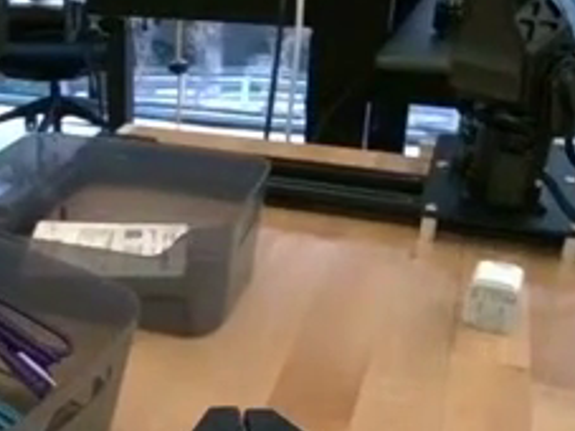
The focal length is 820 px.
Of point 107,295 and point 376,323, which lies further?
point 376,323

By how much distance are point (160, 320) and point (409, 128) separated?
0.608 metres

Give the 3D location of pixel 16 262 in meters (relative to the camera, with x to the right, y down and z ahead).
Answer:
(-0.149, 0.025, 0.434)

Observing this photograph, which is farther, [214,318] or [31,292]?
[214,318]

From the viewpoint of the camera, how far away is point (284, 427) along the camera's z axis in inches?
3.91

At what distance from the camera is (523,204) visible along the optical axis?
2.309 ft

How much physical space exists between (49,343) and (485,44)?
38.6cm

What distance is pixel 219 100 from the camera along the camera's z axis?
3201mm

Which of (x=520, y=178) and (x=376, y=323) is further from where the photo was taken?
(x=520, y=178)

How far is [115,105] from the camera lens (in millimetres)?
2438

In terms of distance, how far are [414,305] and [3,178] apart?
312 mm

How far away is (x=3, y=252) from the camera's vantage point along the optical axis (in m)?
0.434

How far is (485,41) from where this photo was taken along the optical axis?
0.635 m

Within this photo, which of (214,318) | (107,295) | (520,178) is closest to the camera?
(107,295)

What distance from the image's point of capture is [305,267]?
62.7 centimetres

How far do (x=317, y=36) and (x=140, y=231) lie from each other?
493 millimetres

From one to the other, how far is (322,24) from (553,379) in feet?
1.988

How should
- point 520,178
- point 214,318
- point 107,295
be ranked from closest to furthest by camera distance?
point 107,295
point 214,318
point 520,178

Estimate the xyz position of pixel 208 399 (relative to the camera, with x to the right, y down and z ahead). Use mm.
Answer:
(-45, 105, 462)

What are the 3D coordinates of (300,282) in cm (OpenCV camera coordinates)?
(0.7, 4.9, 60.4)

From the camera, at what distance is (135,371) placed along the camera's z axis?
0.480 metres

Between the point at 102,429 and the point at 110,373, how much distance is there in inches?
1.54

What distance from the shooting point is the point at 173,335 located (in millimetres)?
521
